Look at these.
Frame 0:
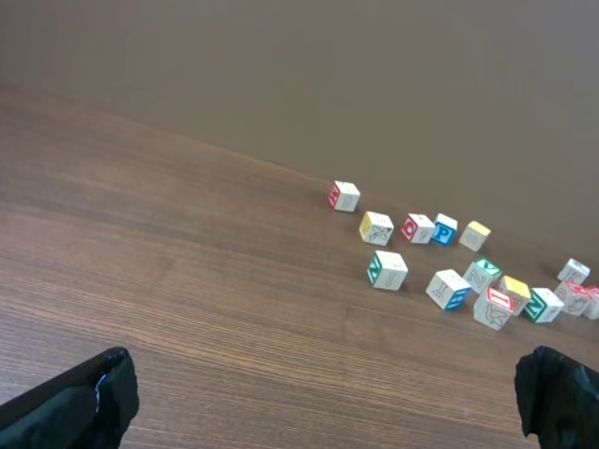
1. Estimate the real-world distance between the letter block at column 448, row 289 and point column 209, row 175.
324 mm
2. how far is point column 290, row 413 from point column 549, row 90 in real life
541 mm
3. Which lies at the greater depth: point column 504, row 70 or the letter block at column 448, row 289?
Point column 504, row 70
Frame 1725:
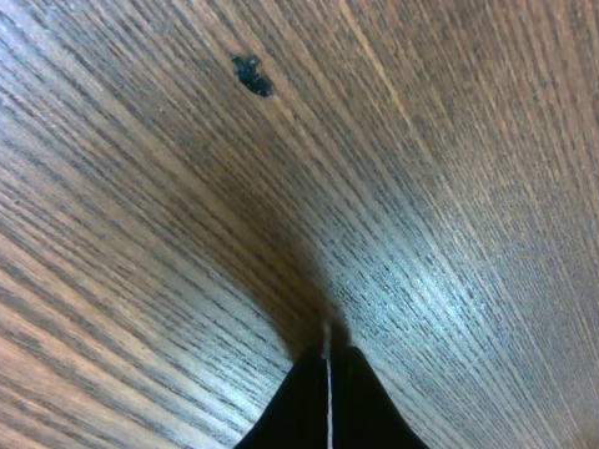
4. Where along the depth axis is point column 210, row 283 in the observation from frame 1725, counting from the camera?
81 mm
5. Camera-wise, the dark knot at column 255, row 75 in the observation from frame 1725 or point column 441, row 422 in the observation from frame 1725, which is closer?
The dark knot at column 255, row 75 in the observation from frame 1725
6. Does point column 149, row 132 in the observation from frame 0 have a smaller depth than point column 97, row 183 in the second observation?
No
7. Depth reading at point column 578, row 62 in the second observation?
70 mm
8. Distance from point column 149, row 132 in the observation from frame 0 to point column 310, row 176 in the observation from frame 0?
236 mm
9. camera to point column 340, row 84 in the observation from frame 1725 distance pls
66 mm
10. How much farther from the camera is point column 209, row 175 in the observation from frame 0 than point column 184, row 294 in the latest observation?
449 mm
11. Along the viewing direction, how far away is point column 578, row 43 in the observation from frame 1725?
68 mm
